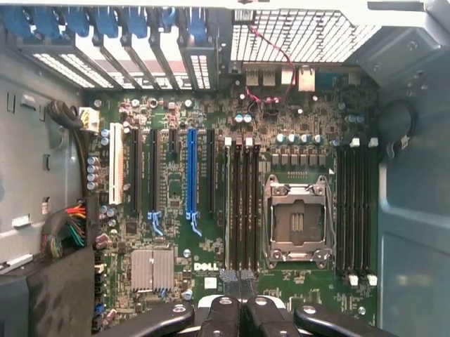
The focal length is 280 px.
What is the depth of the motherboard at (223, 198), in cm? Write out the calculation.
True size ≈ 30.9 cm
Endpoints: (100, 198), (377, 199)
Apparent size = √((377 - 100)² + (199 - 198)²) = 277 px
Distance = focal length × true size / apparent size = 280 × 30.9 / 277 = 31.2 cm
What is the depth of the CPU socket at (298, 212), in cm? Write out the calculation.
True size ≈ 8.5 cm
Endpoints: (298, 260), (299, 183)
Apparent size = √((299 - 298)² + (260 - 183)²) = 77 px
Distance = focal length × true size / apparent size = 280 × 8.5 / 77 = 30.9 cm
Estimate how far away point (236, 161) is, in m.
0.308
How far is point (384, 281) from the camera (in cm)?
29.9
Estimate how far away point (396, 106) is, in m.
0.277
